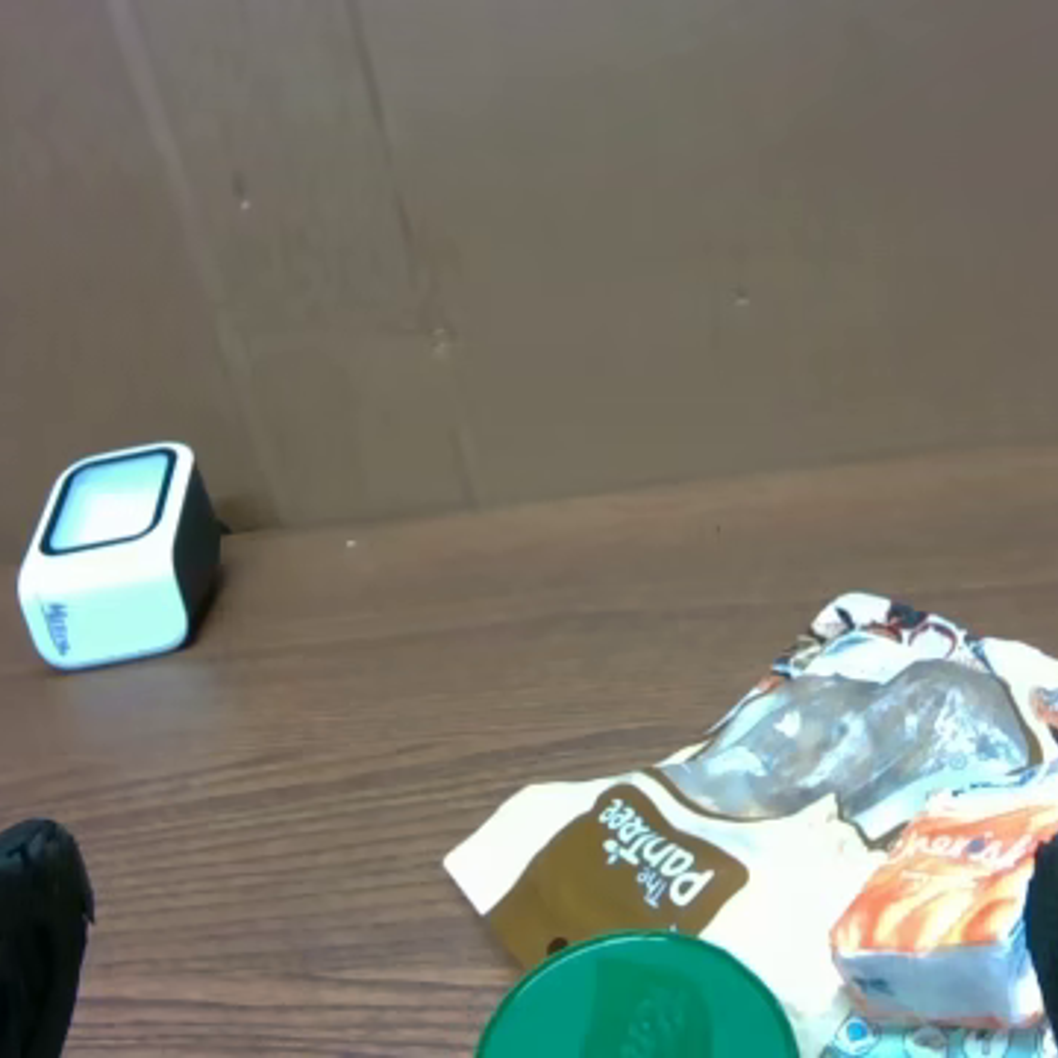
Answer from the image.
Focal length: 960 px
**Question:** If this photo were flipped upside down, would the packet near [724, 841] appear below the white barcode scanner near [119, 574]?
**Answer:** no

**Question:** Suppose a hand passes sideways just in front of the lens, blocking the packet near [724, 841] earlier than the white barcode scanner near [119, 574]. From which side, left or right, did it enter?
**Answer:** right

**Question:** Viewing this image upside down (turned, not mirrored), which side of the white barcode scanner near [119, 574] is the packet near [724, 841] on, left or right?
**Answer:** left

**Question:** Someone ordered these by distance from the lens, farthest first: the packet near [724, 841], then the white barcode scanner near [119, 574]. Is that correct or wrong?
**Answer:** wrong

